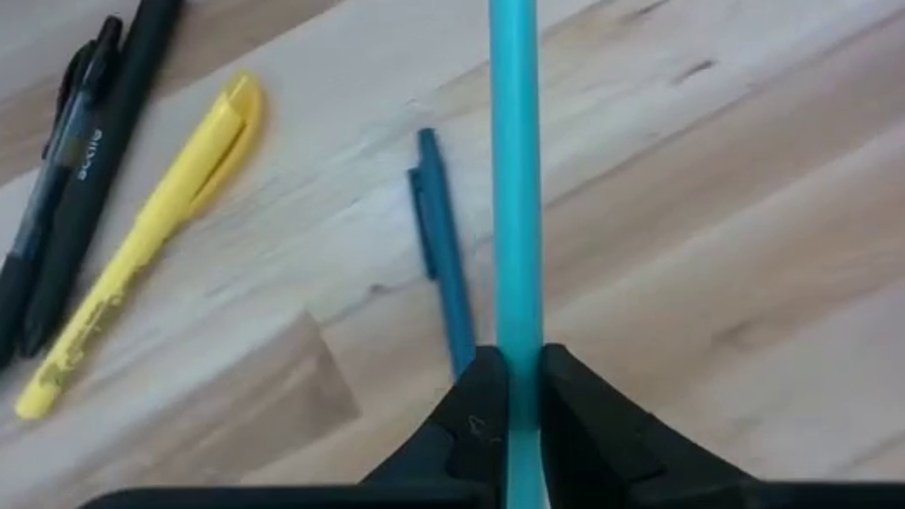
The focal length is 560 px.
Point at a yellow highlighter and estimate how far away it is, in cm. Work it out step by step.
Position in the image: (217, 148)
Edge pixels: (34, 418), (260, 85)
Apparent size = √((260 − 34)² + (418 − 85)²) = 402 px
Physical size ≈ 13.6 cm
Distance = focal length × physical size ÷ apparent size = 560 × 13.6 ÷ 402 = 18.9 cm
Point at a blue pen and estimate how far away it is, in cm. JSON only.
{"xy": [430, 182], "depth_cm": 18.9}
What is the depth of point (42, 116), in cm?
20.0
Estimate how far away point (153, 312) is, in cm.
19.3
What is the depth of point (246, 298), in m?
0.192
